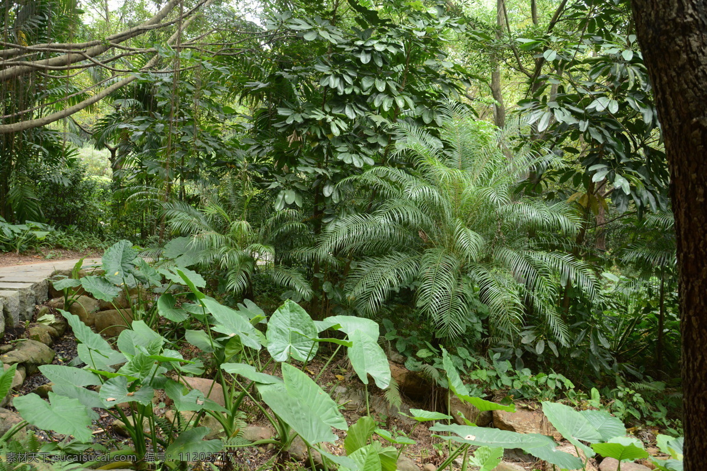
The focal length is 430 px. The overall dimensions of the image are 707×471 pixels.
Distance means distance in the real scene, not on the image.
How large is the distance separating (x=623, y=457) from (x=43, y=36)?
274 inches

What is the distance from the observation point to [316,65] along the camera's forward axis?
3.46 meters

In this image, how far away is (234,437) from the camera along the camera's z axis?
6.17ft

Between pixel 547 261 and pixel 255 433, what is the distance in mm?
2386

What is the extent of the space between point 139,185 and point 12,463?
3316 millimetres

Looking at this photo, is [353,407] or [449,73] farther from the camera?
[449,73]

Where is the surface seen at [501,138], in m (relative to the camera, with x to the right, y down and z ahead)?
(1.31, -0.86, 3.78)

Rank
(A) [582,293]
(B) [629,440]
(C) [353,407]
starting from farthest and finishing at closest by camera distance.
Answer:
(A) [582,293]
(C) [353,407]
(B) [629,440]

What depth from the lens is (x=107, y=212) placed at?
609cm

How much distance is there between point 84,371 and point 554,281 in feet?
11.7

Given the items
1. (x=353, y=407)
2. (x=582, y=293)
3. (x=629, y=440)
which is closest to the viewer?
(x=629, y=440)

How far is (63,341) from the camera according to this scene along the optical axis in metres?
2.90

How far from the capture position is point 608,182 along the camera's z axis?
352cm

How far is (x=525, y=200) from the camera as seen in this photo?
3.48 meters

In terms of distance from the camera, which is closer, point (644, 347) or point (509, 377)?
point (509, 377)

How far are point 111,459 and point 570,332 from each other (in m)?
3.51

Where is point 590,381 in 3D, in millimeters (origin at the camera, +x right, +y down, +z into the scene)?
(2009, 1243, 3625)

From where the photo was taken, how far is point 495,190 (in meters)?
3.33

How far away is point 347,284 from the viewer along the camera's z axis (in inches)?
130

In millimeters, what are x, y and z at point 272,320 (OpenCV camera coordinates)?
(-339, 357, 1788)

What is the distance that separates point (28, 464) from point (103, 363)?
40cm

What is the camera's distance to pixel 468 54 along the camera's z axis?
6.36 meters

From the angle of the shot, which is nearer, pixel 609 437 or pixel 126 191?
pixel 609 437
